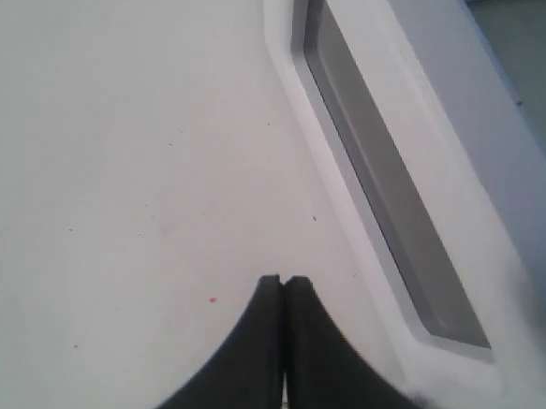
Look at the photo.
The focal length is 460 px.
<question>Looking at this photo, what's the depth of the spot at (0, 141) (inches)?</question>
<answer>16.5 inches</answer>
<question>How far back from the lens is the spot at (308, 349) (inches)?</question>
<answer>3.3 inches</answer>
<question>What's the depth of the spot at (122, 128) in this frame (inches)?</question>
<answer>16.7 inches</answer>
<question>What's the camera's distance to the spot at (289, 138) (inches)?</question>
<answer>16.7 inches</answer>
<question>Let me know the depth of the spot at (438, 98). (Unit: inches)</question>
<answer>6.5 inches</answer>
